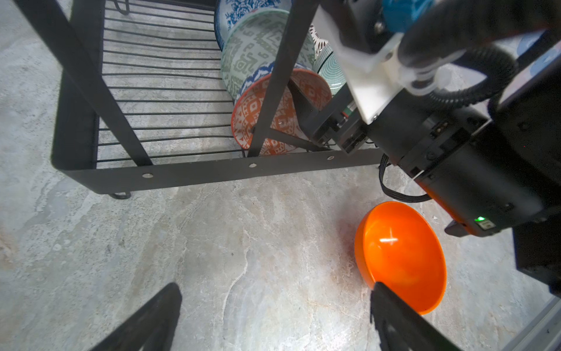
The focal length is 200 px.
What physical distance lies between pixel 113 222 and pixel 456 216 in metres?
0.304

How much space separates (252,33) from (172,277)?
254mm

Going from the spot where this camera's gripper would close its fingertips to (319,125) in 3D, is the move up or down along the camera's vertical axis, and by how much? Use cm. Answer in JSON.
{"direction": "up", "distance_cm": 9.1}

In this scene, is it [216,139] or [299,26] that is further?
[216,139]

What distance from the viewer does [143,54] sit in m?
0.280

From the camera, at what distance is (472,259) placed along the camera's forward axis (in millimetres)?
322

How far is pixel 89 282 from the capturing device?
0.182 meters

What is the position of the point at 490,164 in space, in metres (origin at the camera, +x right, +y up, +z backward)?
(0.127, 0.008, -0.116)

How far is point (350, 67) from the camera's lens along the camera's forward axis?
0.354ft

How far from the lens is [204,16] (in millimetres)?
333

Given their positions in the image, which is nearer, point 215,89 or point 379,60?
point 379,60

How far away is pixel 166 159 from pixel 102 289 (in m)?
0.134

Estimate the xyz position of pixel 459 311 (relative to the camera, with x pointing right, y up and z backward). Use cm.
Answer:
(26.3, -17.6, -28.1)

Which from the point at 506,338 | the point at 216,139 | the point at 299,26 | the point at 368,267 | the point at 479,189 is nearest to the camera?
the point at 299,26

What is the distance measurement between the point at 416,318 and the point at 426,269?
0.729 feet

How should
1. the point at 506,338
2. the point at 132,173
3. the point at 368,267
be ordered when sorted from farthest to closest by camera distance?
the point at 506,338
the point at 368,267
the point at 132,173

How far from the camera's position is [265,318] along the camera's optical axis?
21.0 centimetres

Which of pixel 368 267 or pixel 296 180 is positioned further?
pixel 296 180

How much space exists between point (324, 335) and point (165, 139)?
285 millimetres

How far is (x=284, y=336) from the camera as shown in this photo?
8.23 inches

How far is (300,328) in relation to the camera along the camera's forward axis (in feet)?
0.709

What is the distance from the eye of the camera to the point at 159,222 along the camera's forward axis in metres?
0.215

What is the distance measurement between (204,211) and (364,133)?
7.33 inches

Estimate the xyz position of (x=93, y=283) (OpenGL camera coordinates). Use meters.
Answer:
(-0.170, -0.090, -0.183)

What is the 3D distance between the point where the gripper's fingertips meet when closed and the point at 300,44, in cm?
11.6

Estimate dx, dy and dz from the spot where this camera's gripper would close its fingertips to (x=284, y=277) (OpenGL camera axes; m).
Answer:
(0.011, -0.057, -0.136)

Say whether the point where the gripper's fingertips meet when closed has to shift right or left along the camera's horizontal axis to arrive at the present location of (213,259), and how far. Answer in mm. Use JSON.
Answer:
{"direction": "left", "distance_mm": 68}
